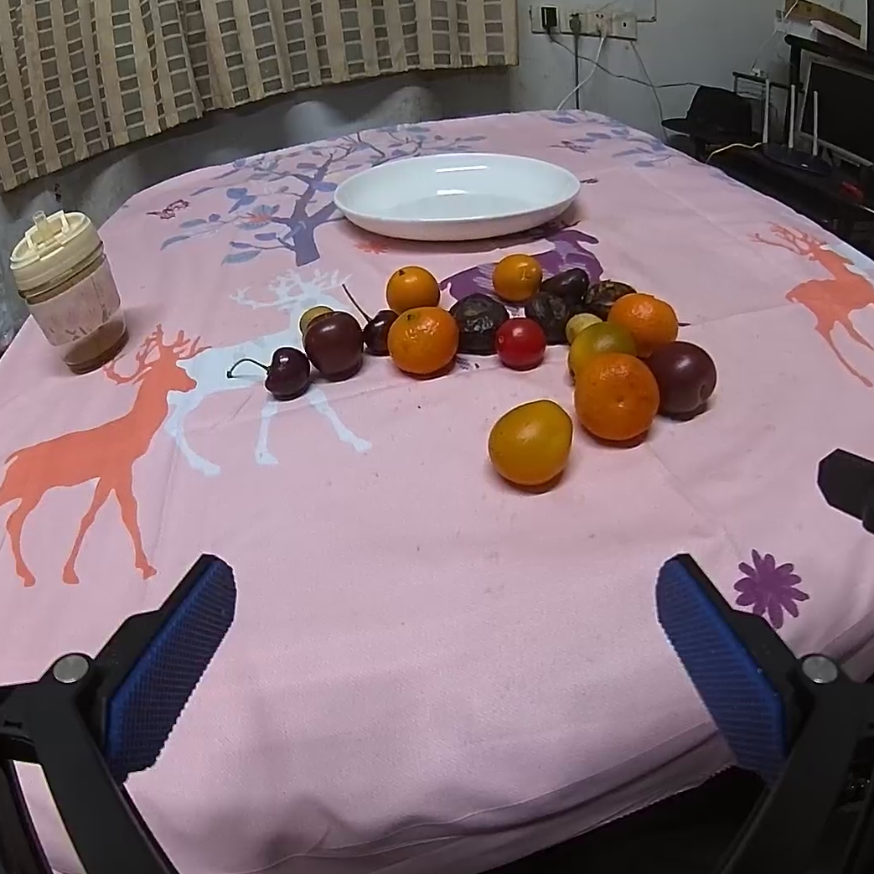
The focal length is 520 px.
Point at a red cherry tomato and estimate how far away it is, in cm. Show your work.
Position in the image: (523, 340)
Opposite edges: (521, 318), (521, 369)
Size in the image = 369 - 318 = 51 px
True size ≈ 3.1 cm
Depth = focal length · true size / size in the image = 520 · 3.1 / 51 = 31.6 cm
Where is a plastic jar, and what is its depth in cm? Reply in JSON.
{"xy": [62, 272], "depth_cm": 29.7}
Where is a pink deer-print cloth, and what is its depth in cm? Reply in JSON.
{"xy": [443, 685], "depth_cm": 16.6}
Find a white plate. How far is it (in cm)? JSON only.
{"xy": [443, 196], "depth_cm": 54.9}
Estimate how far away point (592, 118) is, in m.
0.826
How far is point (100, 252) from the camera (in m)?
0.330
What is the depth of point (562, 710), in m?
0.154
